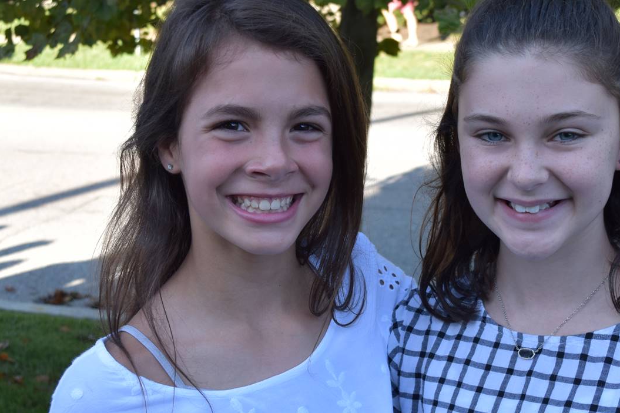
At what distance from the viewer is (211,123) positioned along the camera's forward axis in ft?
5.67

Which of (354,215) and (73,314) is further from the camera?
(73,314)

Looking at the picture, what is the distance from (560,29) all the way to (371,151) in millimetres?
8998

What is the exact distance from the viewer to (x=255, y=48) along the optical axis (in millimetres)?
1757

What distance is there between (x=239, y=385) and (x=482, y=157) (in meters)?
0.58

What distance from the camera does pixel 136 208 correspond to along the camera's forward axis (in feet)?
6.44

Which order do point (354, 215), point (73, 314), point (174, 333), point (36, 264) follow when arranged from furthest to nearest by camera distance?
point (36, 264) → point (73, 314) → point (354, 215) → point (174, 333)

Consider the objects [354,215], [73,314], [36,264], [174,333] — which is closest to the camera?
[174,333]

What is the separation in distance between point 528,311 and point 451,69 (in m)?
0.52

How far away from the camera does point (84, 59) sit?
1866cm

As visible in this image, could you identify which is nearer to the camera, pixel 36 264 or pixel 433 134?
pixel 433 134

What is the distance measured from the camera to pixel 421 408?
194cm

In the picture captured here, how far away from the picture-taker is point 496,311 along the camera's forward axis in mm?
1934

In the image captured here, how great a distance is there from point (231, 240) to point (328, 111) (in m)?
0.30

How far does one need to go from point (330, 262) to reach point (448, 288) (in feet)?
0.80

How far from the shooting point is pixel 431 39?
20.0m

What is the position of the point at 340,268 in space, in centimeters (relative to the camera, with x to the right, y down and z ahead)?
(6, 12, 202)

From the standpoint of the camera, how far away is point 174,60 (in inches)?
70.3

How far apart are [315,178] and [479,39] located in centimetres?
40

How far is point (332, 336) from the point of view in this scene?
1.89 meters

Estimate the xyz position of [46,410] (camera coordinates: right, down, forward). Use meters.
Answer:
(-1.23, 0.95, 4.73)

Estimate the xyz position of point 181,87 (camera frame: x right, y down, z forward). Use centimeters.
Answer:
(-22, -21, 177)
